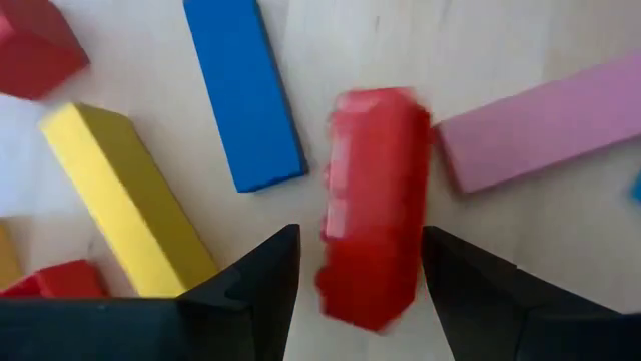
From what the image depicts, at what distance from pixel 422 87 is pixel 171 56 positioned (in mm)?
96

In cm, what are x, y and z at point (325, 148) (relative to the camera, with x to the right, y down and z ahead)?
(0.1, -1.3, 11.9)

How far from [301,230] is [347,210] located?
3.3 centimetres

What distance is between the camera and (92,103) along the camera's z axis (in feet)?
0.425

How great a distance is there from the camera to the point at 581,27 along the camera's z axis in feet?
0.358

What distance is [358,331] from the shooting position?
0.118 m

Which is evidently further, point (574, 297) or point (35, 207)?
point (35, 207)

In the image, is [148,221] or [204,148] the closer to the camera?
[148,221]

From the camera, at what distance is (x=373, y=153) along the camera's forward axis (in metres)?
0.090

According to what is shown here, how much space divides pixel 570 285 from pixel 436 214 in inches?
2.00

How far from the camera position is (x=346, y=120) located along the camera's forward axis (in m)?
0.092

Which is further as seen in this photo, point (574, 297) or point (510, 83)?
point (510, 83)

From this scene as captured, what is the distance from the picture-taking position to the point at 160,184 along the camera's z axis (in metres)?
0.121

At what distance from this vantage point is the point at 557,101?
0.318ft

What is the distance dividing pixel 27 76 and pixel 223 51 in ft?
0.251

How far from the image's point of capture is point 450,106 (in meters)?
0.114

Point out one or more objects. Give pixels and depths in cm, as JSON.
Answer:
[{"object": "red studded block", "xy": [373, 201], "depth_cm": 9.1}]

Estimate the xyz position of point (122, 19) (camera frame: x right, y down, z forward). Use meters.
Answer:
(-0.080, -0.066, 0.128)
